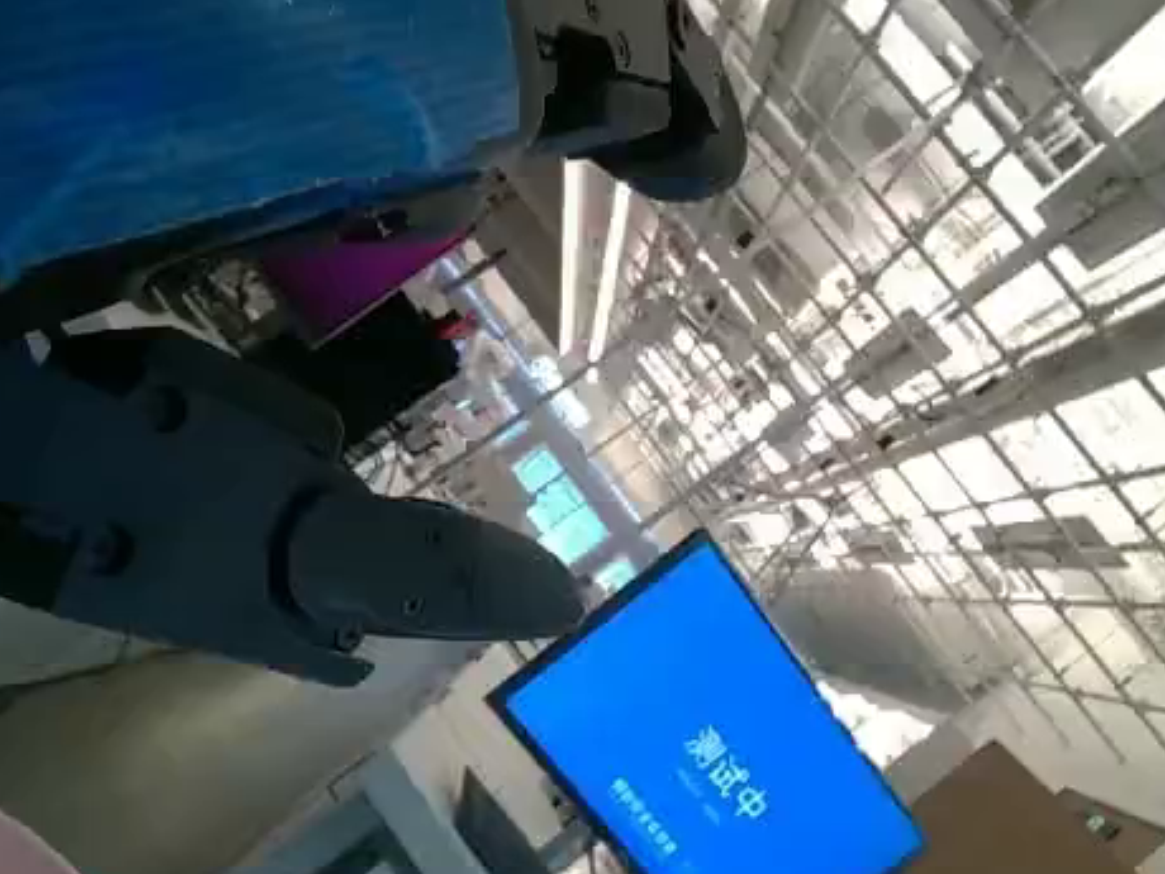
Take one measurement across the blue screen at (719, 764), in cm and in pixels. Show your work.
Real size ≈ 30.8 cm
Opposite edges: (613, 850), (817, 687)
Size in pixels = sqrt((817 - 613)^2 + (850 - 687)^2) = 261 px
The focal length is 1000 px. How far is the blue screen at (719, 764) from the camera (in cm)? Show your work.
Distance = focal length * real size / size in pixels = 1000 * 30.8 / 261 = 118.0 cm
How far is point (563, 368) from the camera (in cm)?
590.6
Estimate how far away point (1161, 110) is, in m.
2.80
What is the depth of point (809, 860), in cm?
119.3
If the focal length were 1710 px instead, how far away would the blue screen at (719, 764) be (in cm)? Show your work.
Distance = focal length * real size / size in pixels = 1710 * 30.8 / 261 = 201.8 cm
